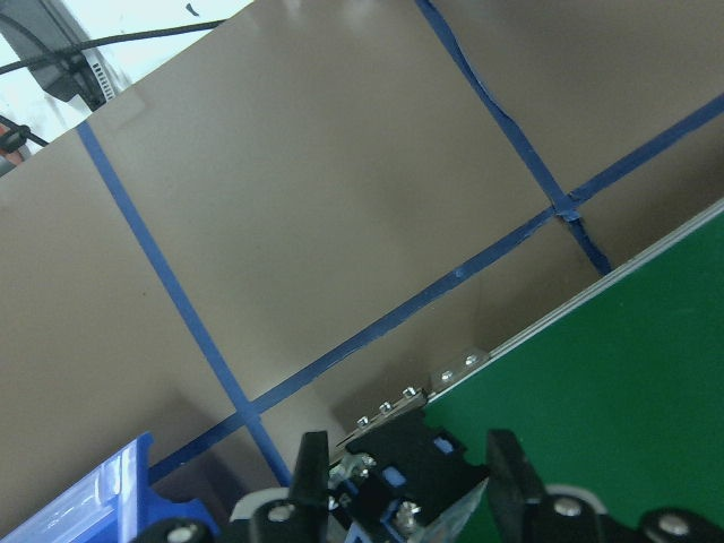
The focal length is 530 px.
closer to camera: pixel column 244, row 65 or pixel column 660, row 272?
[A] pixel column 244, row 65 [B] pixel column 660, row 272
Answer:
B
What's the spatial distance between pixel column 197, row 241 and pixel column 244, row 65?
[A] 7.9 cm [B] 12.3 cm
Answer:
B
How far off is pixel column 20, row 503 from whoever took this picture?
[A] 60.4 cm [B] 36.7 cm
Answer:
B
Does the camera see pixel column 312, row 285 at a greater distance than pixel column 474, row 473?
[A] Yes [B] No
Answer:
A
